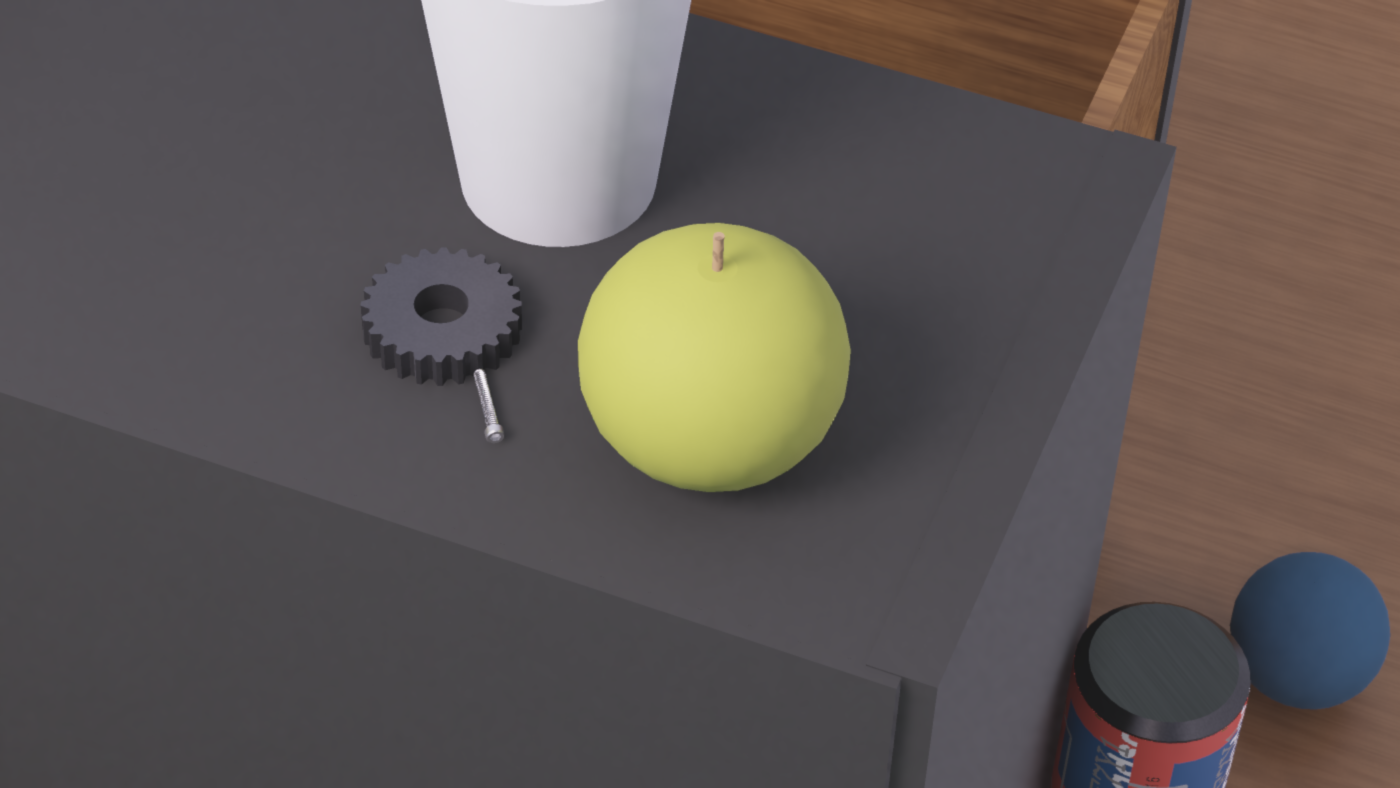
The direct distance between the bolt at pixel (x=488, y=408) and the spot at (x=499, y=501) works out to 0.027 meters.
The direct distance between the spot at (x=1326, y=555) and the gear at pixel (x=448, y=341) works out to 0.426 meters.
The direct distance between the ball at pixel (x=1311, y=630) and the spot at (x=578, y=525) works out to 0.401 meters.
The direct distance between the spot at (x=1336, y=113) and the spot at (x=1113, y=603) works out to 0.292 meters.
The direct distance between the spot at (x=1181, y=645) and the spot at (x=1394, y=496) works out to 0.252 meters.
